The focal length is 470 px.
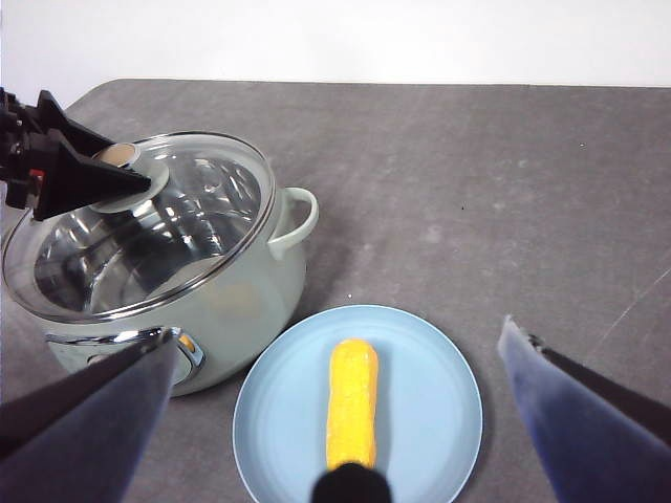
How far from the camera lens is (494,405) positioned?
1.278ft

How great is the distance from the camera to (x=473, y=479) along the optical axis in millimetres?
353

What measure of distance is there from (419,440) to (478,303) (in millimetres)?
148

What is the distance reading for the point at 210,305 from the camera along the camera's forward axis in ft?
1.201

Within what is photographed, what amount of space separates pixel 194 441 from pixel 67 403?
35.6 centimetres

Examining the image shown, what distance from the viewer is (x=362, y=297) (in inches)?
19.21

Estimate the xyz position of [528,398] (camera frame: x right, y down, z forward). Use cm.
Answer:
(4.6, 3.7, 11.8)

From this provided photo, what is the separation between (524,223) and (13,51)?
1108mm

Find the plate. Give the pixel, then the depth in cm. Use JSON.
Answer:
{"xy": [418, 398], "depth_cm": 39.8}

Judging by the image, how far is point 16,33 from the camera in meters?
0.970

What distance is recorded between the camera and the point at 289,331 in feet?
1.446

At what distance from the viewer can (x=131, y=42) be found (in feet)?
2.961

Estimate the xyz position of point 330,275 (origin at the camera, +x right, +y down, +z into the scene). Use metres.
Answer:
(-0.015, 0.028, 0.515)

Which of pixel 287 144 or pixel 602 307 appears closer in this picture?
pixel 602 307

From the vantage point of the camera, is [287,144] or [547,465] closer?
[547,465]

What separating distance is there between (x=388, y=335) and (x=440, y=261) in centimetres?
11.1

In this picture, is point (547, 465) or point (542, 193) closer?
point (547, 465)

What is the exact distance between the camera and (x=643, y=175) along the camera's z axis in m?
0.538
